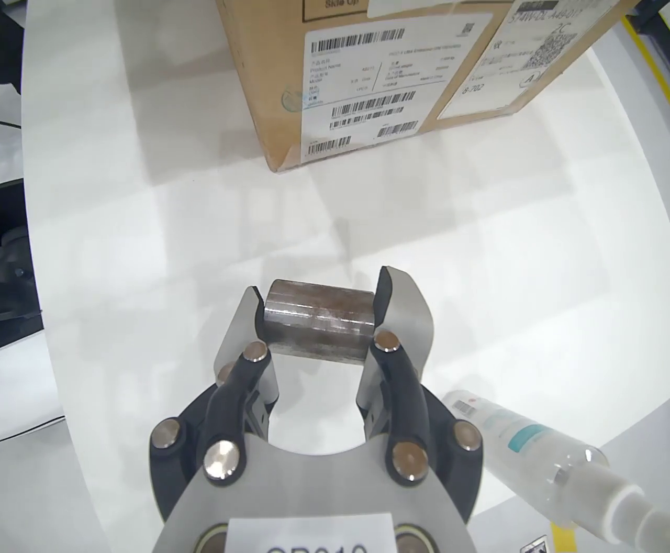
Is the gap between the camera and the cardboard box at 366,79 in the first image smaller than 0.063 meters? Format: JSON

{"value": false}

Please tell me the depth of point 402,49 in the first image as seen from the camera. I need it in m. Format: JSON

{"value_m": 0.121}

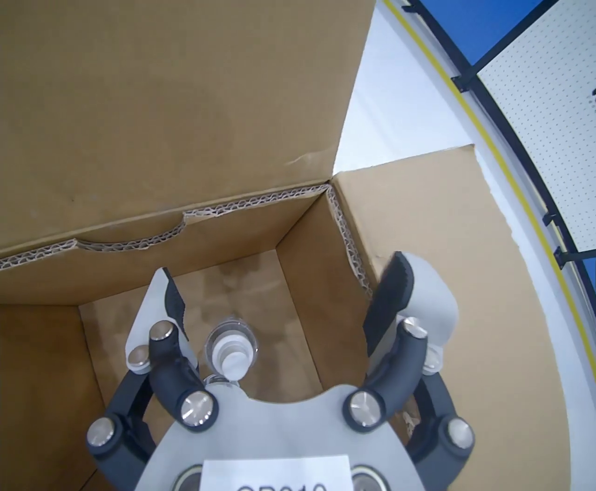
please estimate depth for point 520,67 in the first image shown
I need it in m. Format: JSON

{"value_m": 0.157}

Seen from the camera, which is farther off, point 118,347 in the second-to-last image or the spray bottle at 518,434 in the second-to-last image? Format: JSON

{"value": "point 118,347 in the second-to-last image"}

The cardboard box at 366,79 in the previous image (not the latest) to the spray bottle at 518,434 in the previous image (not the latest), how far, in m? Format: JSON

{"value_m": 0.210}

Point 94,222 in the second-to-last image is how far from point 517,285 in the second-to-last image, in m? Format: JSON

{"value_m": 0.340}

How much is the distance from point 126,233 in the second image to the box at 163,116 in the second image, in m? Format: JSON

{"value_m": 0.077}

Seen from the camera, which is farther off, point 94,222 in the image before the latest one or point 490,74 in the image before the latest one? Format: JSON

{"value": "point 94,222 in the image before the latest one"}

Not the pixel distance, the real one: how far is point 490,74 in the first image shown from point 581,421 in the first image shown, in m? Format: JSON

{"value_m": 0.280}

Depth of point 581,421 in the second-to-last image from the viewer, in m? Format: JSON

{"value_m": 0.196}

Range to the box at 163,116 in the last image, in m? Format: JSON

{"value_m": 0.074}

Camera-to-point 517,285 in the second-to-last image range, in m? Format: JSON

{"value_m": 0.203}

